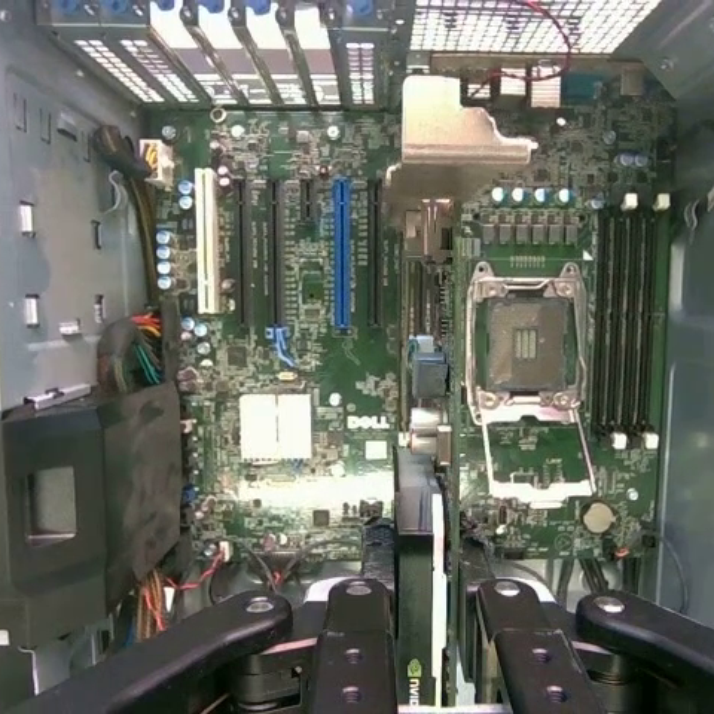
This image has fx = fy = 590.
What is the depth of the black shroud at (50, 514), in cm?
25.4
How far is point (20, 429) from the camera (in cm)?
22.8
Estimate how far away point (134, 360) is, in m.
0.32
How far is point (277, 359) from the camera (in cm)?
36.9
